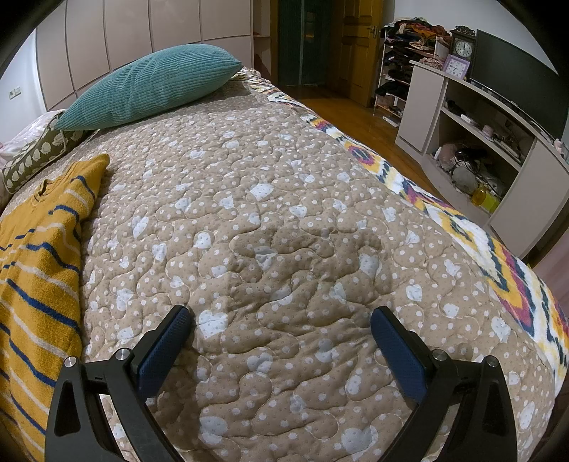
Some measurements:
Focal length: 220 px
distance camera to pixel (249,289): 0.11 meters
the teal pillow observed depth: 0.26 meters
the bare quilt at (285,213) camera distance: 0.14 meters
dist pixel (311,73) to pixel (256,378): 3.18 meters
